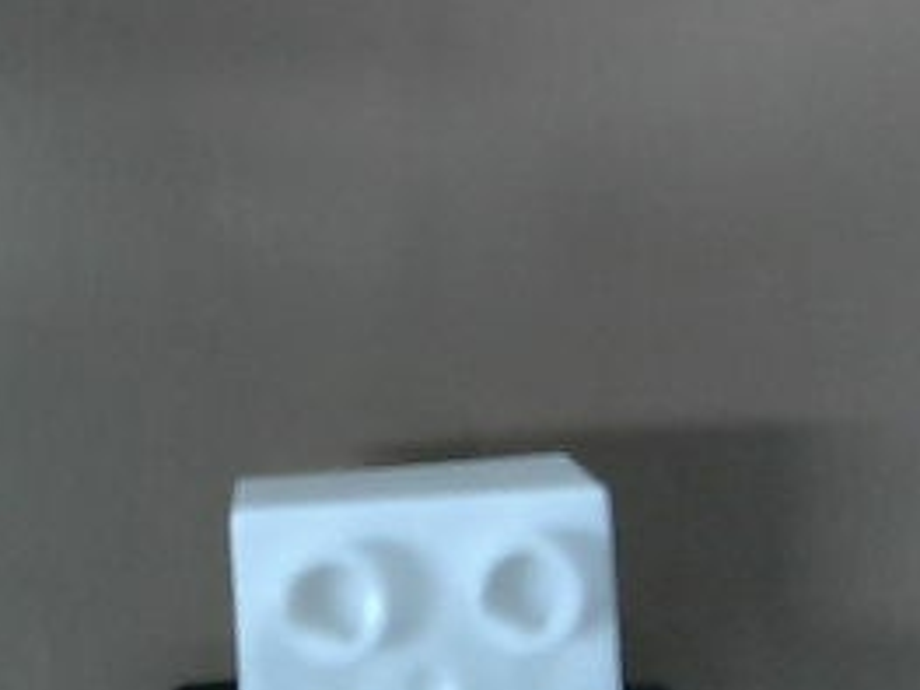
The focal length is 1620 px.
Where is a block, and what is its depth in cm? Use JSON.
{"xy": [428, 607], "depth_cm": 14.0}
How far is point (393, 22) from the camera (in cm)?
18.5
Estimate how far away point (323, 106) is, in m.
0.185
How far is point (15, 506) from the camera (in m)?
0.183
